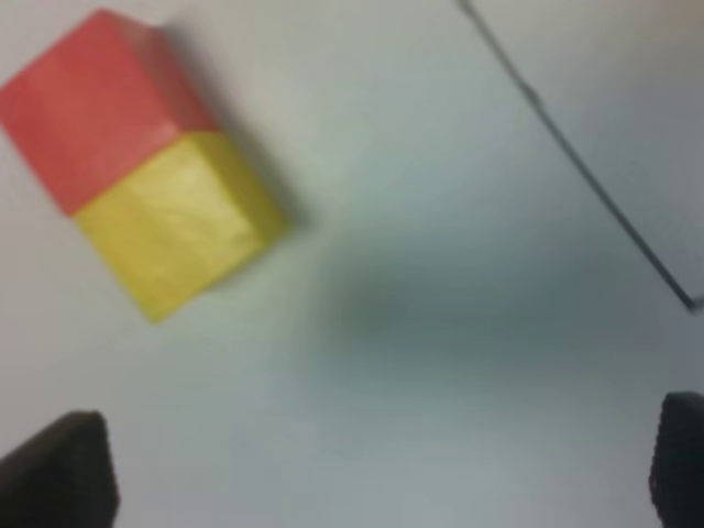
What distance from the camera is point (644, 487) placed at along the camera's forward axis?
22.4 centimetres

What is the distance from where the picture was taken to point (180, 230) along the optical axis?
177mm

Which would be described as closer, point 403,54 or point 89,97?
point 89,97

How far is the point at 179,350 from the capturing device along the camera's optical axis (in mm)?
220

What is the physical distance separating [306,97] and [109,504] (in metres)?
0.128

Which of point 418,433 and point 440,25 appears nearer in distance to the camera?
point 440,25

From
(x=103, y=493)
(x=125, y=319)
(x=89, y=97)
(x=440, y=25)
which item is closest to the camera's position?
(x=103, y=493)

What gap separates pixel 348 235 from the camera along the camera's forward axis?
21.0 centimetres

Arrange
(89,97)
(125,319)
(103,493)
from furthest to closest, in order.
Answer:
(125,319), (89,97), (103,493)

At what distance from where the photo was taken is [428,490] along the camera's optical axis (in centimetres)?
22.7

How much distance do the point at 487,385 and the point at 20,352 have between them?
15.3cm

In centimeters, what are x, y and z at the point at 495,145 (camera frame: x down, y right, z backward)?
(-3.6, 4.2, -20.2)

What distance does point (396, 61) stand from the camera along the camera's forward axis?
7.83 inches

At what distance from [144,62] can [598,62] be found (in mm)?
127

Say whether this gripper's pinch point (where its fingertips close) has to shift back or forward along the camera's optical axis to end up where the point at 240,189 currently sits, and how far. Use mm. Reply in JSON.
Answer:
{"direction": "forward", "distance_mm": 63}

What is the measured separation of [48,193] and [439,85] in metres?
0.113

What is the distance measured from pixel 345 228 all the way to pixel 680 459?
122 mm

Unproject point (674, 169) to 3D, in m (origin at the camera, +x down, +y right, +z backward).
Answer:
(-0.028, 0.096, -0.202)

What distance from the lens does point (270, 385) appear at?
0.221 meters

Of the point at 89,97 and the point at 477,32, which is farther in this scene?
the point at 477,32

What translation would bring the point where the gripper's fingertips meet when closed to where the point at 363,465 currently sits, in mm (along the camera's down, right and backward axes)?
(38, 1, -106)

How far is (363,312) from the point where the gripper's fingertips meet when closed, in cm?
9.6

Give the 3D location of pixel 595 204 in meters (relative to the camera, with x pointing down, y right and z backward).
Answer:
(-0.019, 0.073, -0.205)

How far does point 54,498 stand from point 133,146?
0.098 meters

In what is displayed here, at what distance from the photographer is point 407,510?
22.9cm

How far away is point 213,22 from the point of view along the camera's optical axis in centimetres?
19.9

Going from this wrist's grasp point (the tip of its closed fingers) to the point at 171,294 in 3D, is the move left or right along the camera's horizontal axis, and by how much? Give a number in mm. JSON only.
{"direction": "left", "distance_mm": 51}
